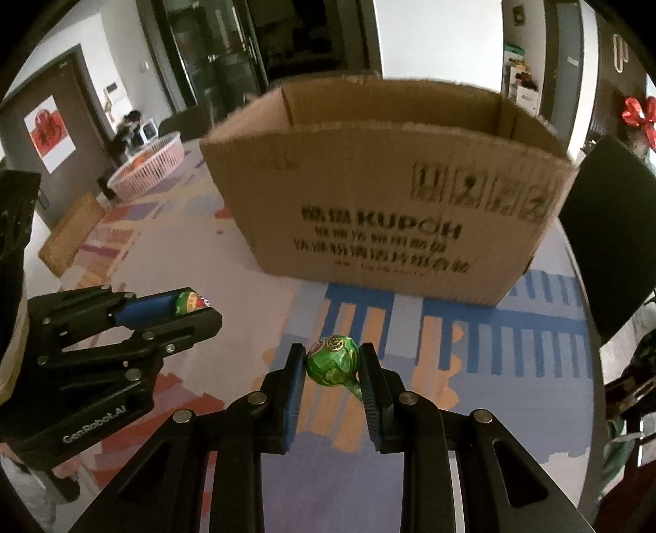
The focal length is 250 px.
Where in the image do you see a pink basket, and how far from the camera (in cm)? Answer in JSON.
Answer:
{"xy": [149, 166], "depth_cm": 45.0}

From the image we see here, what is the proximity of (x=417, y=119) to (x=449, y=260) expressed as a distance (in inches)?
5.93

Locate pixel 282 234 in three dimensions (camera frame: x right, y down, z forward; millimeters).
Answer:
(-38, -37, 190)

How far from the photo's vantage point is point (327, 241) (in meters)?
0.183

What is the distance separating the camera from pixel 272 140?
12.0 centimetres

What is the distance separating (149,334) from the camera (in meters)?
0.094

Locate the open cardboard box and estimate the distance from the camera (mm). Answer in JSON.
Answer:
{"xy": [390, 213], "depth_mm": 143}

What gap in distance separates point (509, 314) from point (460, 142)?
0.169 m

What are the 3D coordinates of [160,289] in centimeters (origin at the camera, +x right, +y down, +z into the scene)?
(-22.1, 0.9, 27.1)

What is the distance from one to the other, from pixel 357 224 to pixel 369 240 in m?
0.016

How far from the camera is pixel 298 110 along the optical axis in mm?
226

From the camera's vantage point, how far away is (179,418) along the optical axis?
61 millimetres

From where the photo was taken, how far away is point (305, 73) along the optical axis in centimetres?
115.8

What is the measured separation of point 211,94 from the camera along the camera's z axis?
4.316ft

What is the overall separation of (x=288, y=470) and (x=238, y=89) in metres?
1.930

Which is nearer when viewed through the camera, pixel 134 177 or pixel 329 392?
pixel 329 392

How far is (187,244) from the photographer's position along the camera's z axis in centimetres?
31.2

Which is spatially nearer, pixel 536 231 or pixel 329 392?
pixel 536 231

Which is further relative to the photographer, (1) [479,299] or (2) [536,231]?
(1) [479,299]
